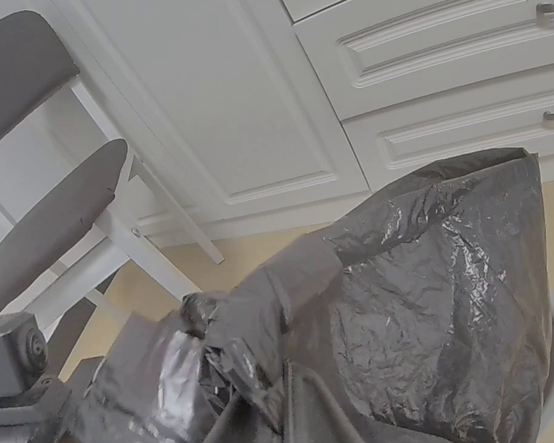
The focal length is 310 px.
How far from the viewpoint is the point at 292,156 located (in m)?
0.630

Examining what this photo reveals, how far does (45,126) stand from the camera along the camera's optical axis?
2.448 feet

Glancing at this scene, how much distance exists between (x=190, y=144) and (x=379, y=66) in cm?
42.6

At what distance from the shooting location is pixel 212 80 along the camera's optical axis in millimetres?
539

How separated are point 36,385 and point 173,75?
22.38 inches

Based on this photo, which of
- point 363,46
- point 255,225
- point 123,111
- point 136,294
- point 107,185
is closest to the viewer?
point 107,185

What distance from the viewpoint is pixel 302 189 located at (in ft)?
2.269

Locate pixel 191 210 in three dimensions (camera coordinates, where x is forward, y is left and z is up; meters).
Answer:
(0.860, 0.237, 0.030)

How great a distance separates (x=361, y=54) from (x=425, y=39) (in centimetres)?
9.8

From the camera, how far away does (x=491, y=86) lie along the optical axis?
40.9 cm

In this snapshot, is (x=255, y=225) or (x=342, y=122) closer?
(x=342, y=122)

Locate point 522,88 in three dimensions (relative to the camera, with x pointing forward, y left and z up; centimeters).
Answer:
(39.4, -38.9, 20.6)

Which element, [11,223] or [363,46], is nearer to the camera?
[363,46]

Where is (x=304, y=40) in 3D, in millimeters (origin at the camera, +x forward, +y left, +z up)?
(439, -43, 278)

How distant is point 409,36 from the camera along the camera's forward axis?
15.36 inches

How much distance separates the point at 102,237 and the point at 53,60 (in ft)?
1.418

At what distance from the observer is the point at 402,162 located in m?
0.570

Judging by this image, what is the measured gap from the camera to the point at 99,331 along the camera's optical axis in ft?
3.089

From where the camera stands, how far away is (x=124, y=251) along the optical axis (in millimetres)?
364

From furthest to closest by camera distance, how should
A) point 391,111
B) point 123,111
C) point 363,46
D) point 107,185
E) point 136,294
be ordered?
point 136,294, point 123,111, point 391,111, point 363,46, point 107,185

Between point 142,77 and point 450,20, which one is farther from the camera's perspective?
point 142,77

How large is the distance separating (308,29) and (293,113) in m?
0.160

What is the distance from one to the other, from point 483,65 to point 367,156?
0.261 m
